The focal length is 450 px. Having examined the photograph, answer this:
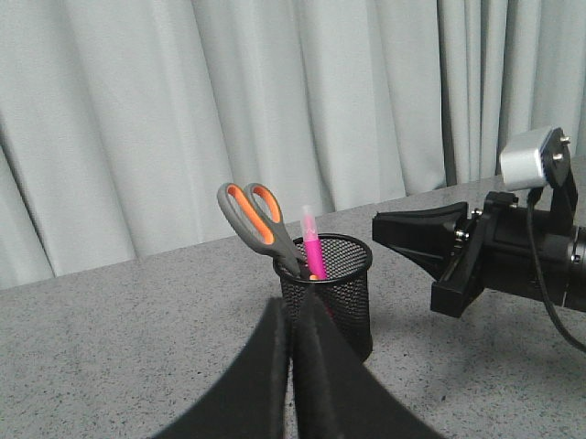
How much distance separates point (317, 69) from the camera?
0.660 m

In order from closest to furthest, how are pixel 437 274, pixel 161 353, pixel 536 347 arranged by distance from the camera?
pixel 437 274
pixel 536 347
pixel 161 353

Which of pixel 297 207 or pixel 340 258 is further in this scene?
pixel 297 207

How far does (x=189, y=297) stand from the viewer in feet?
1.776

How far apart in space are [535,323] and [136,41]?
55.2cm

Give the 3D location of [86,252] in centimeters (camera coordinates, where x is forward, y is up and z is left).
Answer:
(61.8, -7.0, 28.2)

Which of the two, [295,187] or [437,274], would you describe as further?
[295,187]

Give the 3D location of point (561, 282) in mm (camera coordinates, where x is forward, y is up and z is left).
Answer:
(289, -51, -170)

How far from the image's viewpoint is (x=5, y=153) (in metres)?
0.554

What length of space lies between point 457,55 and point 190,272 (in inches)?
20.93

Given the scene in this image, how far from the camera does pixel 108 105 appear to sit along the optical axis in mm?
596

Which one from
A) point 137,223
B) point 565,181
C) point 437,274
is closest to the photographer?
point 565,181

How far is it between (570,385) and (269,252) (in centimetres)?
26.6

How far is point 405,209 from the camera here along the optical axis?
723 mm

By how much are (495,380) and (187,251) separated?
0.429m

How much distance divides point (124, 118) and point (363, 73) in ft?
1.105

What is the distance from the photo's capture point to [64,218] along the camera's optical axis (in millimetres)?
591

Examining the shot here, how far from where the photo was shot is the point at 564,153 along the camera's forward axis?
28.1 cm

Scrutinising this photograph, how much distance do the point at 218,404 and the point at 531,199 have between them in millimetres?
284

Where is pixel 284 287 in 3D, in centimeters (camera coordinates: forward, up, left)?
(39.9, -7.7, 0.8)

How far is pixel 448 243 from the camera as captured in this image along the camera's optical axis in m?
0.342

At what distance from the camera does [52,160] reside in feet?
1.834
